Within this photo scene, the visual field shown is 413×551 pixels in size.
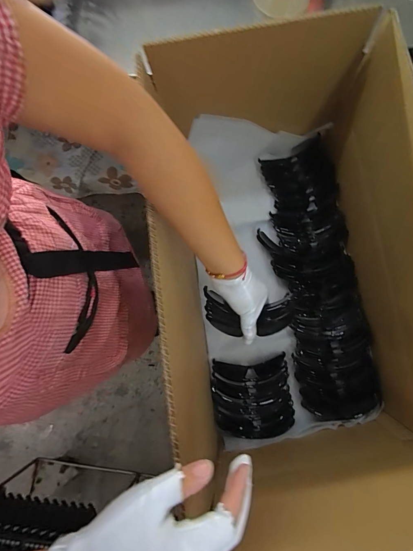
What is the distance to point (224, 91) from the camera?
450 millimetres

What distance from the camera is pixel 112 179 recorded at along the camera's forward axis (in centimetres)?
111.4

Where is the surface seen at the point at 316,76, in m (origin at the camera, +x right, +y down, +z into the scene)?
(0.195, -0.351, 0.471)

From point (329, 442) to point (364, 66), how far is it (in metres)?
0.627

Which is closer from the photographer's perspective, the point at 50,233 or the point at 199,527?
the point at 199,527

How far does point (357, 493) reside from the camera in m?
0.380

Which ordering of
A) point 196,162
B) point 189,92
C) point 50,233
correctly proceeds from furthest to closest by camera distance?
point 189,92
point 50,233
point 196,162

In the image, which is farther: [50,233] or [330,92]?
[330,92]

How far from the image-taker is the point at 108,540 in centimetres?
23.8

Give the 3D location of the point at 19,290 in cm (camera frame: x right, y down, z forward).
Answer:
(-17.5, 0.9, 31.2)

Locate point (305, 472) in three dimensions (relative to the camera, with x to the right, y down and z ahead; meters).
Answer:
(0.151, 0.279, 0.447)

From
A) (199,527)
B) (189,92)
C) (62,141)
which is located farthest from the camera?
(62,141)

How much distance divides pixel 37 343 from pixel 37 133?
1028 mm

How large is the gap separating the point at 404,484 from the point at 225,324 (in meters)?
0.302

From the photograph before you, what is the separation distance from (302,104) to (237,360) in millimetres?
515

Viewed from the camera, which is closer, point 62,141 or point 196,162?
point 196,162

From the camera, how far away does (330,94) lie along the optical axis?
0.513 metres

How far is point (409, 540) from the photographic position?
0.294 meters

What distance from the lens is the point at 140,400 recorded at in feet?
4.097

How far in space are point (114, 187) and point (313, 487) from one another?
110.2 cm

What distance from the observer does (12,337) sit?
0.286 metres

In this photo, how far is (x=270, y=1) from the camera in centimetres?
47.6

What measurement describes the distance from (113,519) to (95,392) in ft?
3.593
